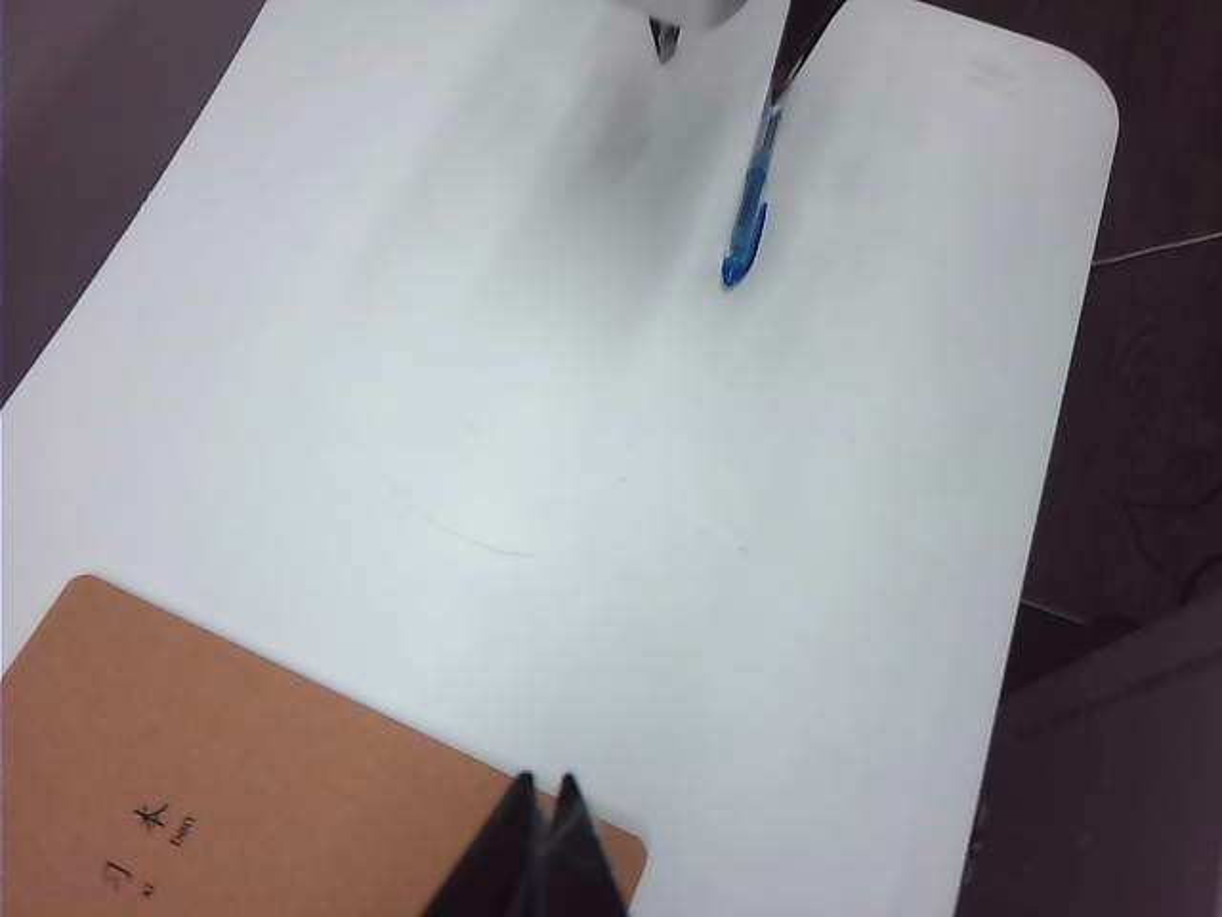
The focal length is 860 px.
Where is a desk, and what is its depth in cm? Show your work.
Pixel: (571, 440)
Endpoints: (77, 309), (1035, 513)
Apparent span = sqrt((1035 - 77)^2 + (513 - 309)^2) = 979 px
True span ≈ 44.1 cm
Depth = focal length * true span / apparent span = 860 * 44.1 / 979 = 38.7 cm
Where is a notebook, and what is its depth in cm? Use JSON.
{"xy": [228, 767], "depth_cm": 33.0}
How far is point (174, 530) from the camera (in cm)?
36.4
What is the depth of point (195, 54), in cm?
87.1
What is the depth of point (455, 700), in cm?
34.3
